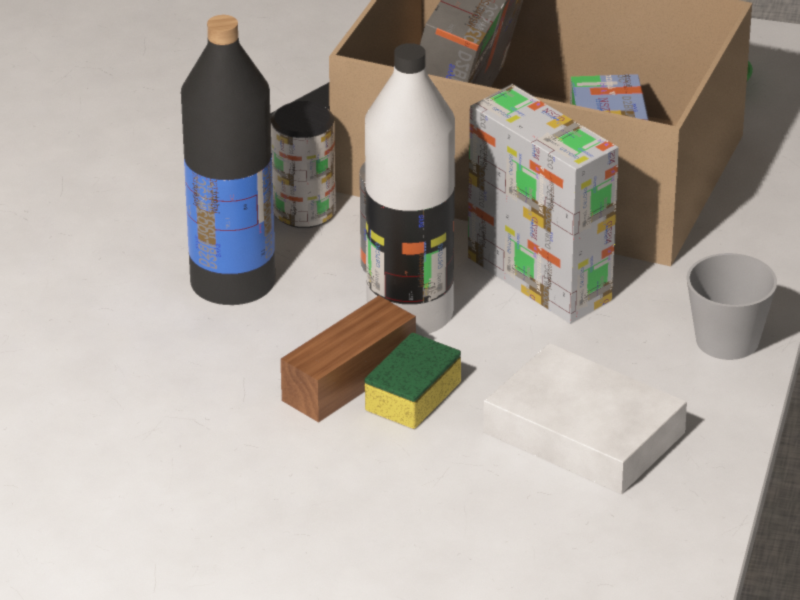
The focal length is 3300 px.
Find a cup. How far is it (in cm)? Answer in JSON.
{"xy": [730, 303], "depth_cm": 332.6}
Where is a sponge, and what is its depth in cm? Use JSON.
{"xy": [412, 380], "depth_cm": 319.9}
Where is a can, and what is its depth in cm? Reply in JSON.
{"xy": [303, 164], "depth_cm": 341.8}
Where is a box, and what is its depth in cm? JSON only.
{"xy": [542, 202], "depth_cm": 328.8}
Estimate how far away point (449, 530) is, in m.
3.083
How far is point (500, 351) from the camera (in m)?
3.302
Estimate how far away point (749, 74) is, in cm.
367.2
